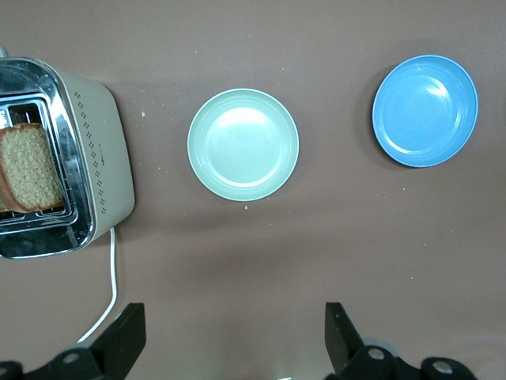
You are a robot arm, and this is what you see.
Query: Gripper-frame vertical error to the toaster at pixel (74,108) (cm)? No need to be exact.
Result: 15 centimeters up
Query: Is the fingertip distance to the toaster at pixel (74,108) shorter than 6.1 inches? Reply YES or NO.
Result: NO
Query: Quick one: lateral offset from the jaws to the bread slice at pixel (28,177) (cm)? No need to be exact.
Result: 26 centimeters to the left
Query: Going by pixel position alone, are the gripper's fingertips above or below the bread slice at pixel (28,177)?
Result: below
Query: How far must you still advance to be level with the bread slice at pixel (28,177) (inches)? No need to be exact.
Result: 8 inches
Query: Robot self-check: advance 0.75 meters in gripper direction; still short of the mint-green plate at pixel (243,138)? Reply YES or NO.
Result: NO
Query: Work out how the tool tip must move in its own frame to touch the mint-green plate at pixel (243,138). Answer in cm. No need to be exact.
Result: 1 centimeter to the left, 13 centimeters up, 41 centimeters forward
